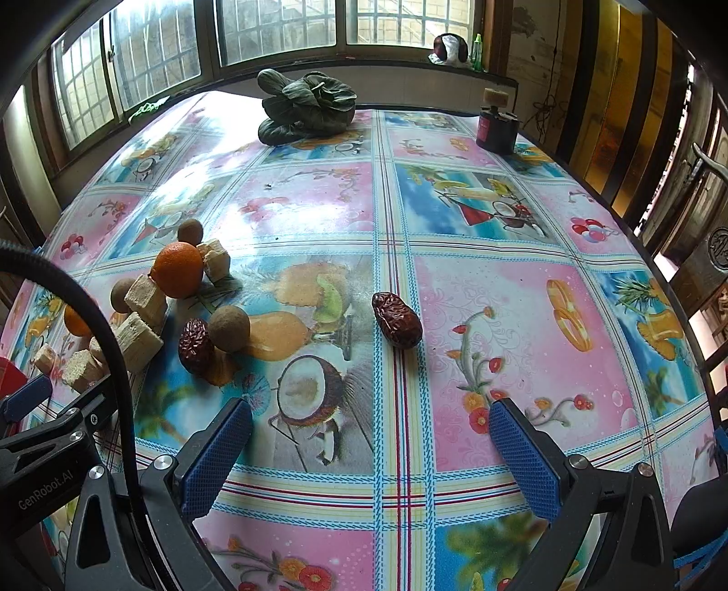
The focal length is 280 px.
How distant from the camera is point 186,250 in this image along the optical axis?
0.437 ft

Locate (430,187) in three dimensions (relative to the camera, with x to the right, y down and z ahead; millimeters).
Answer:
(56, -119, 222)

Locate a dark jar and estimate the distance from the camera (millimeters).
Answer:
(496, 127), 275 millimeters

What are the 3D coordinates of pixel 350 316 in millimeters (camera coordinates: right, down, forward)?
(-8, -3, 142)

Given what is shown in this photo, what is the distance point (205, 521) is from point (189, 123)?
1.736ft

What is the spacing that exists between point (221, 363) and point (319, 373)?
0.051 m

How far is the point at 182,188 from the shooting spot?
251mm

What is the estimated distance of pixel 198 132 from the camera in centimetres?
31.2

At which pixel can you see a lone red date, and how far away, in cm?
(396, 319), 12.2 cm

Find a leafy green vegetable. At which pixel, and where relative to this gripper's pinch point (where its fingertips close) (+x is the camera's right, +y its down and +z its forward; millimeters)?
[307, 107], offset (-80, -326, 159)

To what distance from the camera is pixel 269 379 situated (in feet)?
0.400

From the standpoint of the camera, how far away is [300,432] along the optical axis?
10.8 centimetres

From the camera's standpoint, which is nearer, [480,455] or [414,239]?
[480,455]

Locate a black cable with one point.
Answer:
(104, 328)

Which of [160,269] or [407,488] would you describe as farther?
[160,269]

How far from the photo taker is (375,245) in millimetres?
173

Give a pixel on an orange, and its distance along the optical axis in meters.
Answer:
(177, 269), 0.130 meters

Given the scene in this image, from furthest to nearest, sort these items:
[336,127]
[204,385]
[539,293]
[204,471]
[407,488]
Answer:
[336,127] > [539,293] > [204,385] > [407,488] > [204,471]

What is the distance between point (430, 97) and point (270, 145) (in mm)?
980

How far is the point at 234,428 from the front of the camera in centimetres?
9.2

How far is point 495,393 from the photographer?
0.380 feet

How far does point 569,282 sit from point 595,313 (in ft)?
0.096
